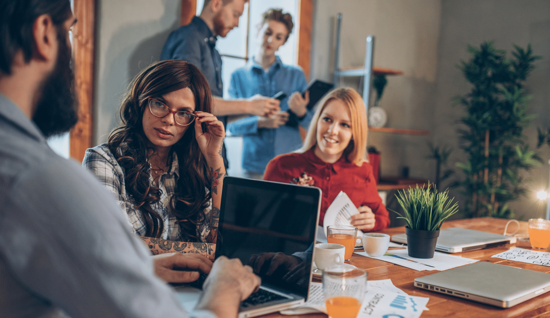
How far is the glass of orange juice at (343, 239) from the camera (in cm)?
116.4
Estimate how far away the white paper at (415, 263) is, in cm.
120.4
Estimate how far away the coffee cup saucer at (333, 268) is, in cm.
102.0
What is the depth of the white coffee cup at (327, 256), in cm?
105.0
